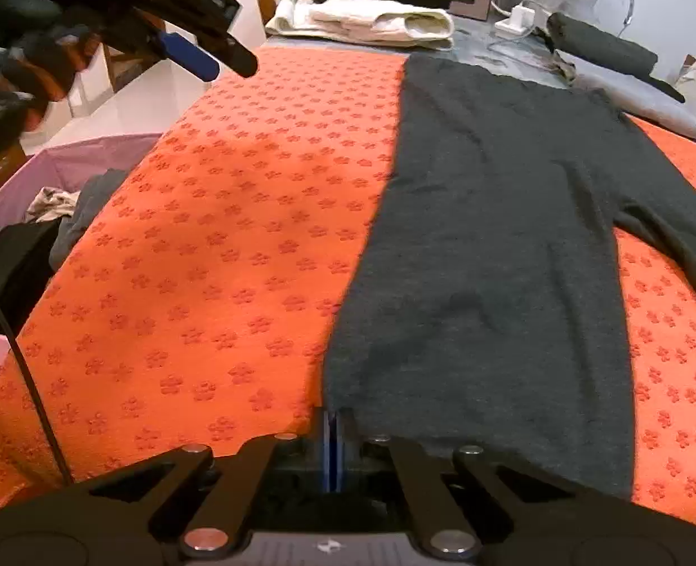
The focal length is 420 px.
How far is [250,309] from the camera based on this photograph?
20.9cm

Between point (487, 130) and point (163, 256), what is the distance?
0.953 ft

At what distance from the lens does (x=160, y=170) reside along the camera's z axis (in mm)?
295

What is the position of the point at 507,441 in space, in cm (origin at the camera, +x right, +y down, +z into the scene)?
(7.0, 6.7, 16.3)

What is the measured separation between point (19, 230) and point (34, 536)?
646 mm

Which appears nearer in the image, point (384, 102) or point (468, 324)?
point (468, 324)

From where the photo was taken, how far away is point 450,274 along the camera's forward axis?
23.1cm

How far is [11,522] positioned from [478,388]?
0.586ft

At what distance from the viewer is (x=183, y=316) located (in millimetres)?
203

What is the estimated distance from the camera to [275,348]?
193mm

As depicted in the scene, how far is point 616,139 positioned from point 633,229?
7.51 inches

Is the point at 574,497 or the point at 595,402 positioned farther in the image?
the point at 595,402

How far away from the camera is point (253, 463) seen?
0.08 m

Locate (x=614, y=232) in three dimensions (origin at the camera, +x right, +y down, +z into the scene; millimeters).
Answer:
(210, -44, 283)

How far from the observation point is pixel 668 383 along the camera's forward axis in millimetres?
189

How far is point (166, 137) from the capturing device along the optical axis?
33.2 cm

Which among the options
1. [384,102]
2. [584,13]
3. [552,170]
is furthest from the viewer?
[584,13]

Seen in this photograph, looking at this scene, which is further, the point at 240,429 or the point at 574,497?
the point at 240,429

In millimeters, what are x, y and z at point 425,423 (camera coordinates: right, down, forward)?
(33, 58, 168)

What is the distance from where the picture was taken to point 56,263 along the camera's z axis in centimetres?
46.4

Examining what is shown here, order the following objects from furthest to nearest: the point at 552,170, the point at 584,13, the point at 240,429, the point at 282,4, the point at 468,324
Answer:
the point at 584,13
the point at 282,4
the point at 552,170
the point at 468,324
the point at 240,429

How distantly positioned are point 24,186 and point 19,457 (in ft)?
1.99

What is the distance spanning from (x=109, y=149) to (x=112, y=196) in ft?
1.35
